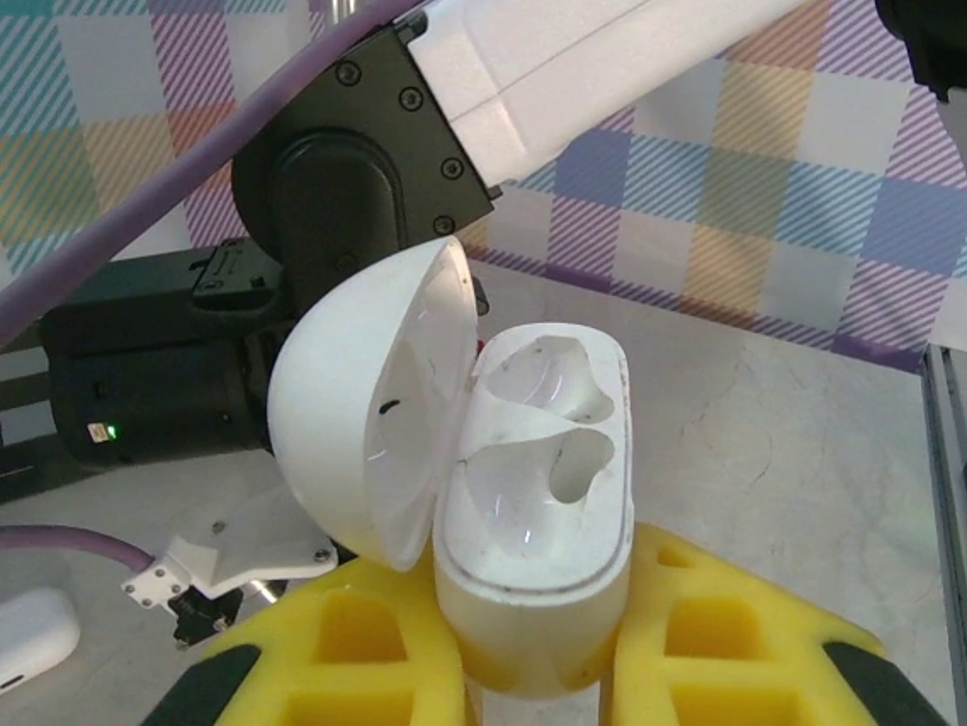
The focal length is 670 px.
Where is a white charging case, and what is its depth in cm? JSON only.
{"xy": [541, 505], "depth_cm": 6.8}
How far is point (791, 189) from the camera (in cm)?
70.2
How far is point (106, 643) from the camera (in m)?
0.329
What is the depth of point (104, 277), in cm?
21.4
